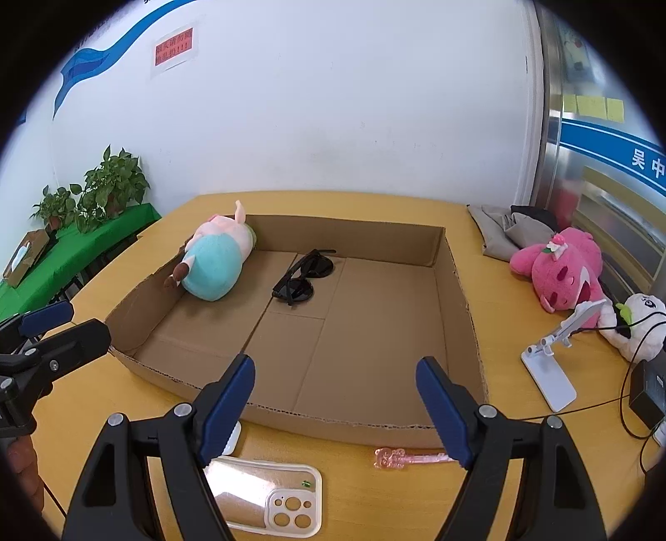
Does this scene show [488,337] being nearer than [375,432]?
No

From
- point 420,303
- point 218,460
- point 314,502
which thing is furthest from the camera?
point 420,303

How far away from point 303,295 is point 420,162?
27.10 inches

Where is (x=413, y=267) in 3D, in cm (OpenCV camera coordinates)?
(14.7, -3.6, 46.1)

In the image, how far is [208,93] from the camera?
0.694 meters

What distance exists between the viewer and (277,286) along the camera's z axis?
1.254 ft

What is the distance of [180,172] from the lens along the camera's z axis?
918mm

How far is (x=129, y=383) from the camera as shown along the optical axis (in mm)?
250

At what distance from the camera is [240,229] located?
424 millimetres

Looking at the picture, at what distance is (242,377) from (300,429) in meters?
0.135

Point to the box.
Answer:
[333,420]

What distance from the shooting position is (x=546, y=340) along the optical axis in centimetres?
23.5

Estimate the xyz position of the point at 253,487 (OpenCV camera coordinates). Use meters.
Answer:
(-0.077, 0.189, 0.176)

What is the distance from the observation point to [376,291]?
0.403 meters

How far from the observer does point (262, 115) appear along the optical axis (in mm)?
750

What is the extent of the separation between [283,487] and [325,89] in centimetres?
98.4

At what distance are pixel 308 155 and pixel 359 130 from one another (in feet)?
0.667

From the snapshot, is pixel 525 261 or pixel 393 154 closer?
pixel 525 261

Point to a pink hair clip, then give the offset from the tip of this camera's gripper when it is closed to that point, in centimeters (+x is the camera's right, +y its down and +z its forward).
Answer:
(410,458), offset (6.9, 12.4, 6.2)
